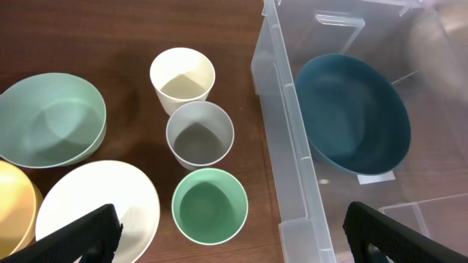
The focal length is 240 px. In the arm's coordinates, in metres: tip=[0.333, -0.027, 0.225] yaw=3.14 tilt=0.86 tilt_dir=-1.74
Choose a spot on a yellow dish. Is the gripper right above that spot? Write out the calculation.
Yellow dish: at (13, 212)
Where the gripper would land: (198, 224)
Offset right in the picture ≈ -0.211 m
Offset up in the picture ≈ 0.010 m
Picture right, in the arm's axes = (cos(yaw), sin(yaw)) = (cos(3.14), sin(3.14)) = (-1.000, 0.002)
Picture up, in the arm's axes = (-sin(yaw), cos(yaw)) = (-0.002, -1.000)
Move = offset right * picture right + offset up * picture up = -0.211 * (-1.000, 0.002) + 0.010 * (-0.002, -1.000) = (0.211, -0.010) m
New position = tip + move = (0.333, -0.027) + (0.211, -0.010) = (0.544, -0.037) m
Length of the move = sqrt(0.211^2 + (-0.010)^2) = 0.211 m
Lined up (within 0.02 m)? 0.211 >= 0.02, so no
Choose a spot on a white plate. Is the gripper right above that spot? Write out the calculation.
White plate: at (101, 184)
Where the gripper would land: (198, 224)
Offset right in the picture ≈ -0.121 m
Offset up in the picture ≈ 0.043 m
Picture right, in the arm's axes = (cos(yaw), sin(yaw)) = (cos(3.14), sin(3.14)) = (-1.000, 0.002)
Picture up, in the arm's axes = (-sin(yaw), cos(yaw)) = (-0.002, -1.000)
Move = offset right * picture right + offset up * picture up = -0.121 * (-1.000, 0.002) + 0.043 * (-0.002, -1.000) = (0.121, -0.043) m
New position = tip + move = (0.333, -0.027) + (0.121, -0.043) = (0.454, -0.070) m
Length of the move = sqrt(0.121^2 + (-0.043)^2) = 0.128 m
Lined up (within 0.02 m)? 0.128 >= 0.02, so no
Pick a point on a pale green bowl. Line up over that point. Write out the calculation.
Pale green bowl: at (50, 120)
Where the gripper would land: (198, 224)
Offset right in the picture ≈ -0.204 m
Offset up in the picture ≈ 0.125 m
Picture right, in the arm's axes = (cos(yaw), sin(yaw)) = (cos(3.14), sin(3.14)) = (-1.000, 0.002)
Picture up, in the arm's axes = (-sin(yaw), cos(yaw)) = (-0.002, -1.000)
Move = offset right * picture right + offset up * picture up = -0.204 * (-1.000, 0.002) + 0.125 * (-0.002, -1.000) = (0.204, -0.125) m
New position = tip + move = (0.333, -0.027) + (0.204, -0.125) = (0.537, -0.152) m
Length of the move = sqrt(0.204^2 + (-0.125)^2) = 0.239 m
Already lined up (within 0.02 m)? 0.239 >= 0.02, so no
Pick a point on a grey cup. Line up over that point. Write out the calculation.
Grey cup: at (200, 134)
Where the gripper would land: (198, 224)
Offset right in the picture ≈ -0.005 m
Offset up in the picture ≈ 0.122 m
Picture right, in the arm's axes = (cos(yaw), sin(yaw)) = (cos(3.14), sin(3.14)) = (-1.000, 0.002)
Picture up, in the arm's axes = (-sin(yaw), cos(yaw)) = (-0.002, -1.000)
Move = offset right * picture right + offset up * picture up = -0.005 * (-1.000, 0.002) + 0.122 * (-0.002, -1.000) = (0.005, -0.122) m
New position = tip + move = (0.333, -0.027) + (0.005, -0.122) = (0.338, -0.149) m
Length of the move = sqrt(0.005^2 + (-0.122)^2) = 0.122 m
Already lined up (within 0.02 m)? 0.122 >= 0.02, so no
